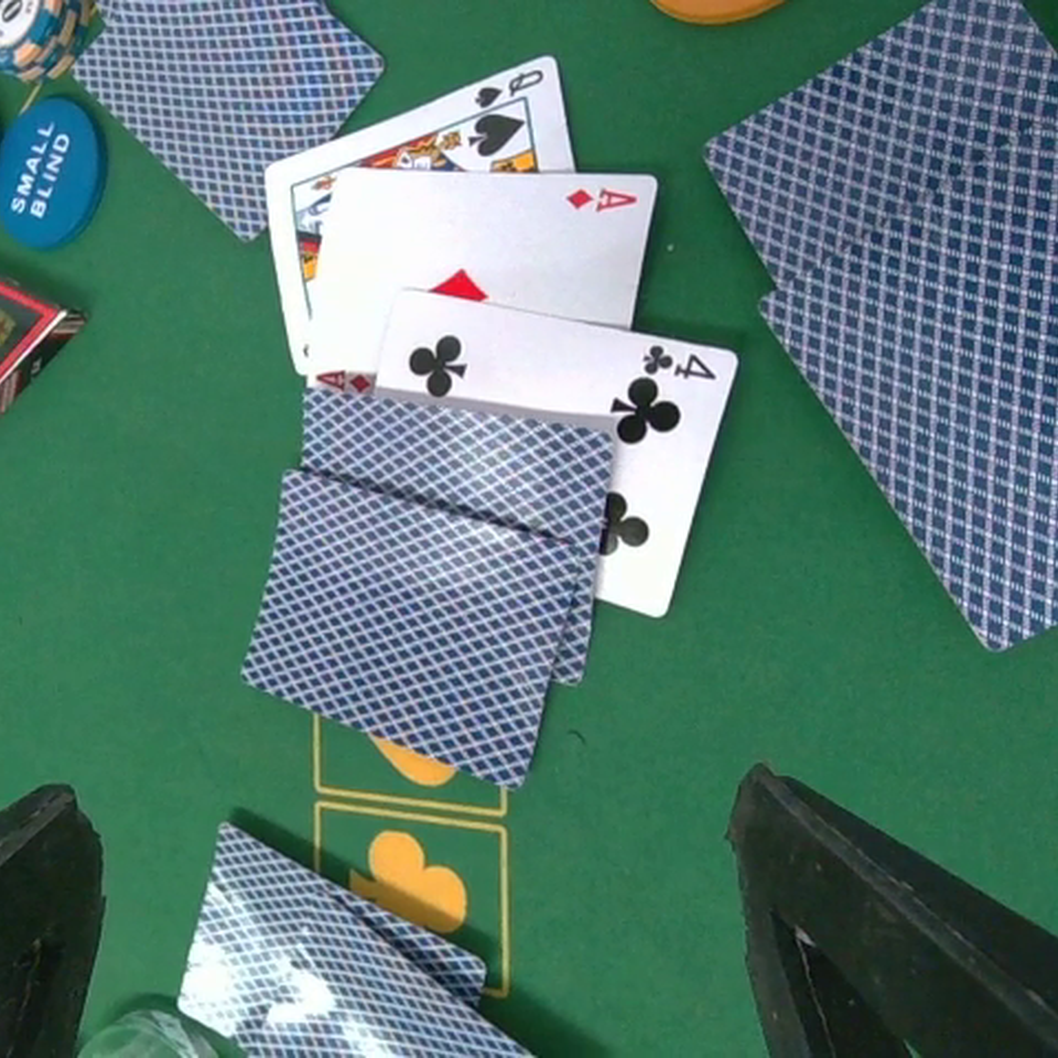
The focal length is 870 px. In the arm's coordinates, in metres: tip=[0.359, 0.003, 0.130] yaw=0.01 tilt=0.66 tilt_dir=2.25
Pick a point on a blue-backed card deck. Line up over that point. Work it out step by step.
Blue-backed card deck: pixel (413, 618)
Where the gripper would land: (636, 692)
Error right in the image ~ -0.056 m
Error up in the image ~ 0.017 m
Image right, in the arm's axes = (cos(yaw), sin(yaw)) = (cos(0.01), sin(0.01)) = (1.000, 0.010)
Image up, in the arm's axes = (-sin(yaw), cos(yaw)) = (-0.010, 1.000)
Move = error right * image right + error up * image up = -0.056 * (1.000, 0.010) + 0.017 * (-0.010, 1.000) = (-0.056, 0.016) m
New position = tip + move = (0.359, 0.003) + (-0.056, 0.016) = (0.303, 0.019) m
Distance to move = sqrt((-0.056)**2 + 0.016**2) = 0.058 m
Lined up before the move (within 0.02 m)? 0.058 >= 0.02, so no
